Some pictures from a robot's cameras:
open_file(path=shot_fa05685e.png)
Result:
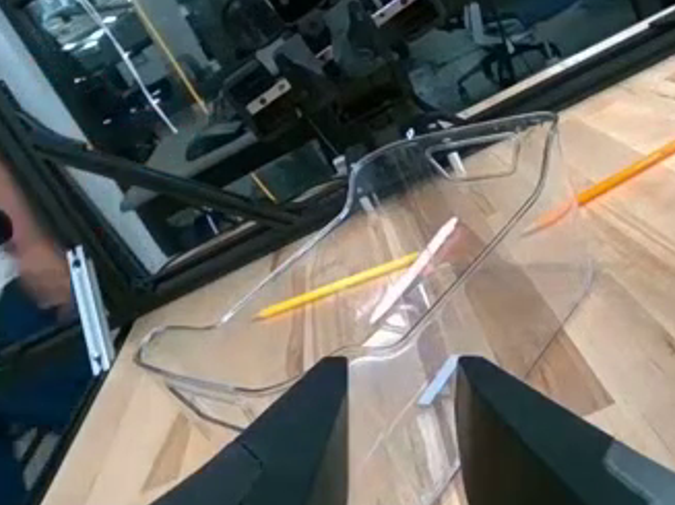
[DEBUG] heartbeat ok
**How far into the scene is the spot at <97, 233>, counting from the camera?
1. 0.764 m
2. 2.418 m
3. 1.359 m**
1

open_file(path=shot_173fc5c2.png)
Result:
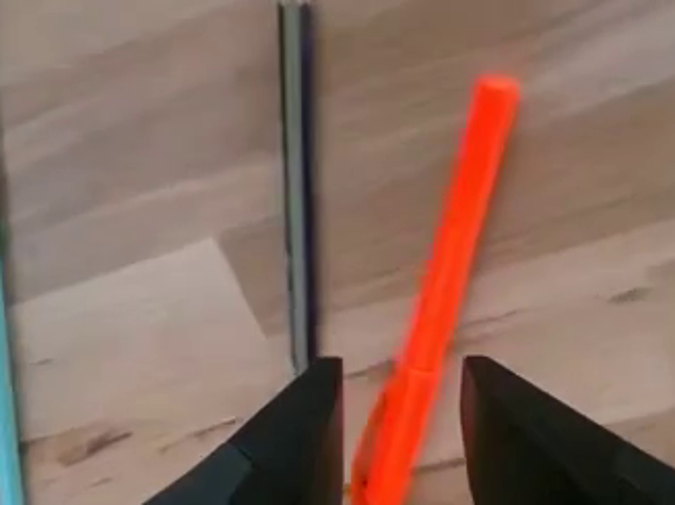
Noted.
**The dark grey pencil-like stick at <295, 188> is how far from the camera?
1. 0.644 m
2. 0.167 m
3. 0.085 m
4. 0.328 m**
2

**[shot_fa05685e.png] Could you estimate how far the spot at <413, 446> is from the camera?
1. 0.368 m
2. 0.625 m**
1

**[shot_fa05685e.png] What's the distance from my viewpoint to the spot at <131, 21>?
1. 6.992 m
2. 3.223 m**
2

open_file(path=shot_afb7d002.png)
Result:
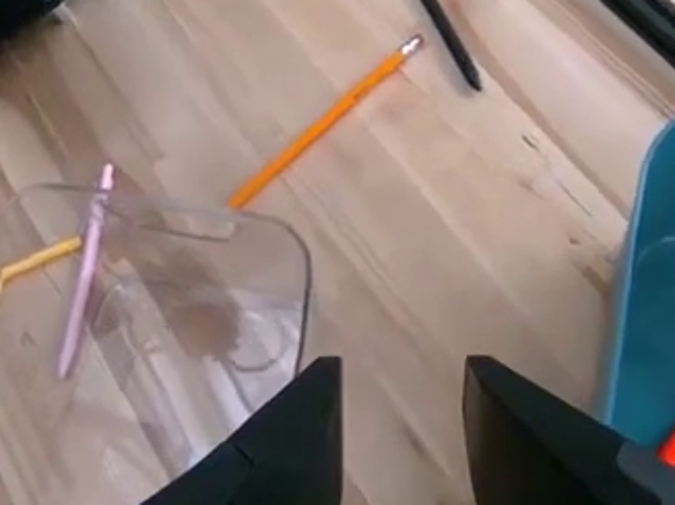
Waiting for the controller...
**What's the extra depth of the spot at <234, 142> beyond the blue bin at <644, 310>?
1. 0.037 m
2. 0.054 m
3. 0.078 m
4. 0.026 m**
3

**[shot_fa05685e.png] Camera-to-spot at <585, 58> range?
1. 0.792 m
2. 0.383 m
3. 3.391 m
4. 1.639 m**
1

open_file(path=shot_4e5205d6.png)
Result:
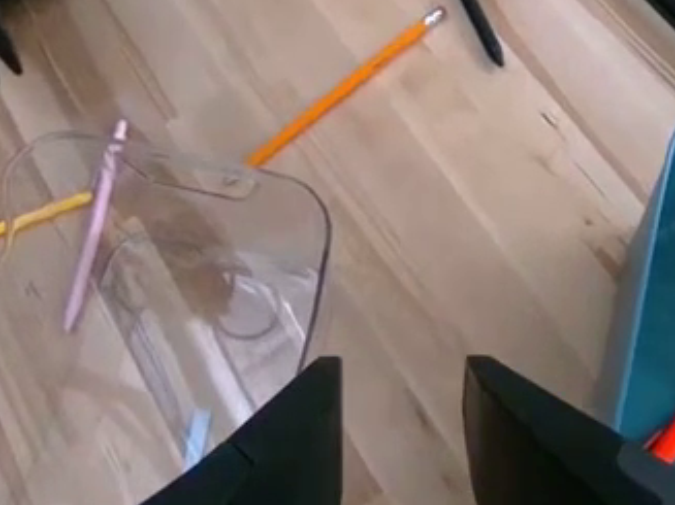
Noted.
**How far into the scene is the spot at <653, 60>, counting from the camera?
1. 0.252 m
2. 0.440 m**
2

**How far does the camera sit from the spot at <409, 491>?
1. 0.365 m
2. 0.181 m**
1

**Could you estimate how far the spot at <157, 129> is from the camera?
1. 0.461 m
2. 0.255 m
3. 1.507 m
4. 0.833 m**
1

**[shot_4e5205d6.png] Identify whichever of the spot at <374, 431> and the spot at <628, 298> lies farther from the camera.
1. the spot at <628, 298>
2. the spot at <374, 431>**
2

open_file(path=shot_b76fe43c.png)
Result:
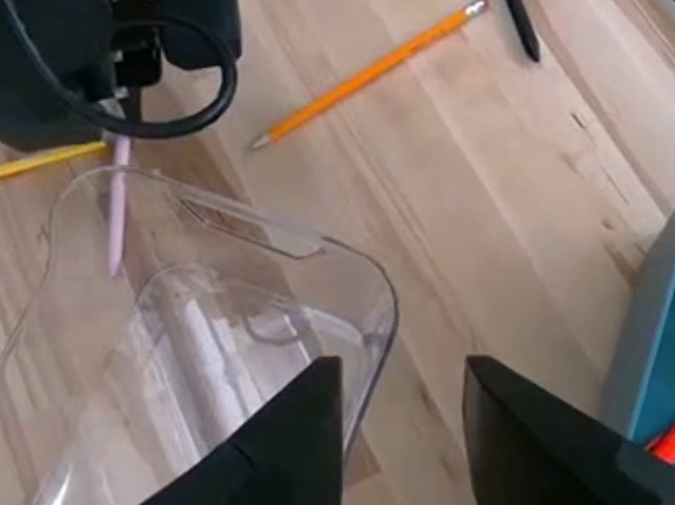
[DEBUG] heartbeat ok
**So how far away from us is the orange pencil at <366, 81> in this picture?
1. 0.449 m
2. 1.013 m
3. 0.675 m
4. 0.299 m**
1

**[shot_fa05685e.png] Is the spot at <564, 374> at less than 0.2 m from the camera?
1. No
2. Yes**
1

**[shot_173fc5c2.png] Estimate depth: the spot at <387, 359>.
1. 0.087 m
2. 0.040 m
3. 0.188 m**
3

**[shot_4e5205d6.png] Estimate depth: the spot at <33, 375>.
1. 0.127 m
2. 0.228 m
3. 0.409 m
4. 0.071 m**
3

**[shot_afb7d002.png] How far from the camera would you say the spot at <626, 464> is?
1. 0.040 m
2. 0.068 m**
2

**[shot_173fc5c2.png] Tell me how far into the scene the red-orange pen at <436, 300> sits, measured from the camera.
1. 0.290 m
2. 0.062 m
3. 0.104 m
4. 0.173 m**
4

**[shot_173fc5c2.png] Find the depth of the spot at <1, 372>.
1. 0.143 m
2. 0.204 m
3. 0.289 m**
2

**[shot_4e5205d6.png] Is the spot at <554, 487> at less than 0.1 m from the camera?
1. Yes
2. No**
1

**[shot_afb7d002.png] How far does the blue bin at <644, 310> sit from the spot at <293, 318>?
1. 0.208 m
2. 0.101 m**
1

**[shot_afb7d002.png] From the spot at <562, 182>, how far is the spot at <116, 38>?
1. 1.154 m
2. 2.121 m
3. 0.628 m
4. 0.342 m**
4

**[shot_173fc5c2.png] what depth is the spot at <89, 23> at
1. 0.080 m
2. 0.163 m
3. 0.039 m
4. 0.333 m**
2

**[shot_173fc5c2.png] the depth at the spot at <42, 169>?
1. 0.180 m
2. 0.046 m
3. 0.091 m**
1

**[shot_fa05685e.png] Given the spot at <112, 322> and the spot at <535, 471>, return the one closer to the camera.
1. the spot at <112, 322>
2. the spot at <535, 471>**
2

